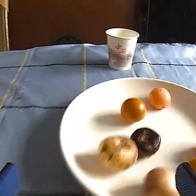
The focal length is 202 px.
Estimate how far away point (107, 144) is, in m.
0.22
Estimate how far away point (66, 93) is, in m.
0.38
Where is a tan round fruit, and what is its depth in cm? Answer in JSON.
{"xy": [160, 186], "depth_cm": 18.9}
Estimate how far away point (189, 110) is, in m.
0.33
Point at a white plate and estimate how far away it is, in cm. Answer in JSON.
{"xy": [87, 104], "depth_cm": 30.9}
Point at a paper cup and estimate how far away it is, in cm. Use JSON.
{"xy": [121, 48], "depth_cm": 42.0}
